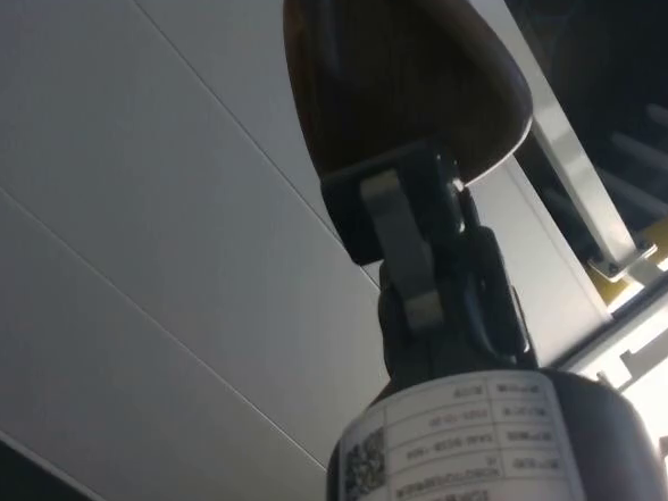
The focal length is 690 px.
- distance camera to the point at (x=268, y=282) (m): 1.49
- extra depth of the point at (x=520, y=8) over the point at (x=300, y=323) (m): 0.73
- the point at (x=176, y=298) depth from viewpoint (m): 1.44
- depth of the point at (x=46, y=495) (m): 1.53
- Euclidean the point at (x=184, y=147)–the point at (x=300, y=323) (m): 0.47
